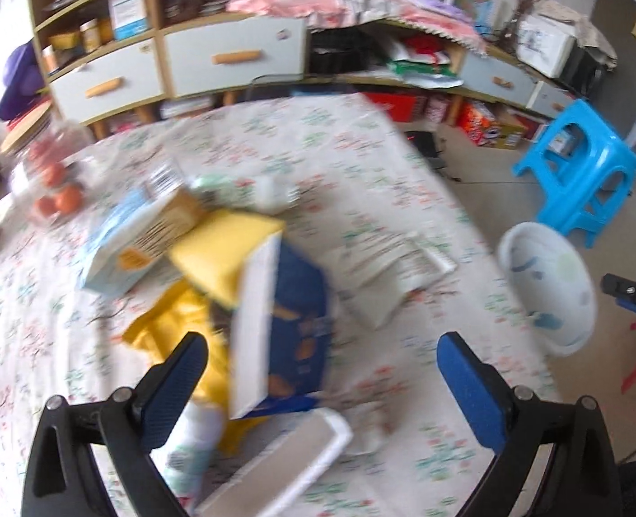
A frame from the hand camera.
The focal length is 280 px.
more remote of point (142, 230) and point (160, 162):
point (160, 162)
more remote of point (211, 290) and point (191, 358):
point (211, 290)
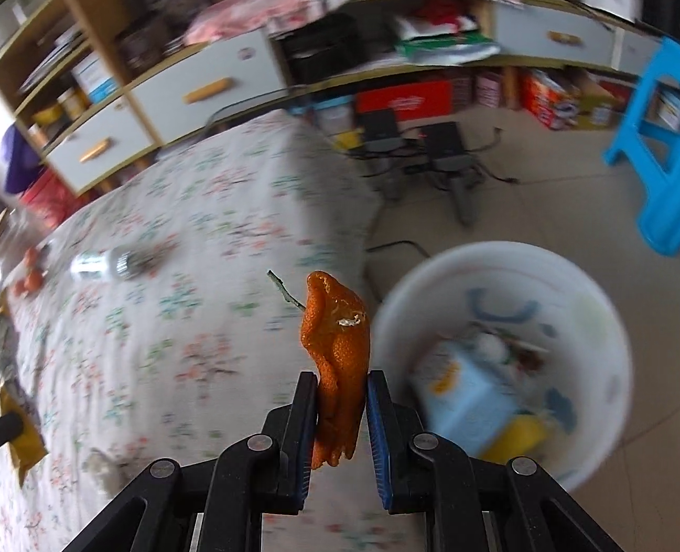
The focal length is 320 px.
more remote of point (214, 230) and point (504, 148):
point (504, 148)
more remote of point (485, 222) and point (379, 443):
point (485, 222)
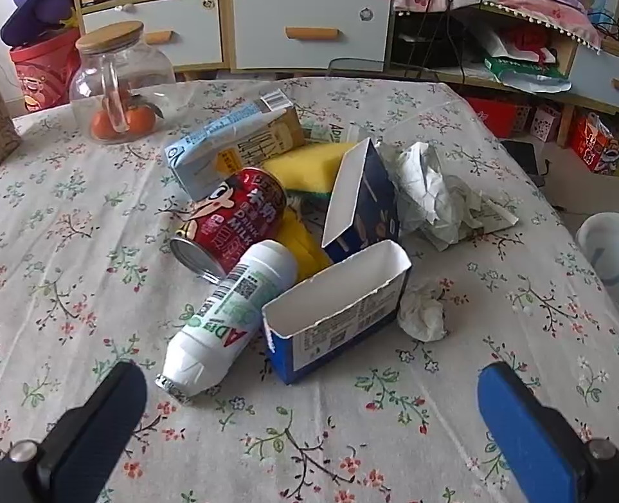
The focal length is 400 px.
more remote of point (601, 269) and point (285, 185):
point (601, 269)
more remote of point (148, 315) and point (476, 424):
point (148, 315)
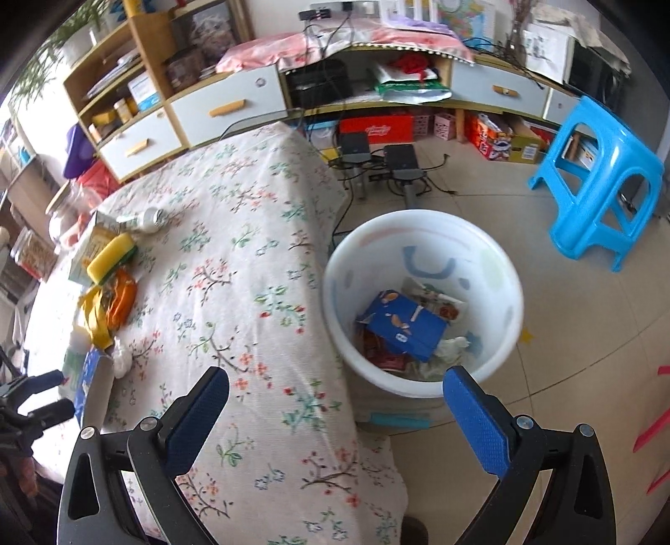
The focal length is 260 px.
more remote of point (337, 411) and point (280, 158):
point (280, 158)
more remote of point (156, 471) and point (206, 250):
point (206, 250)
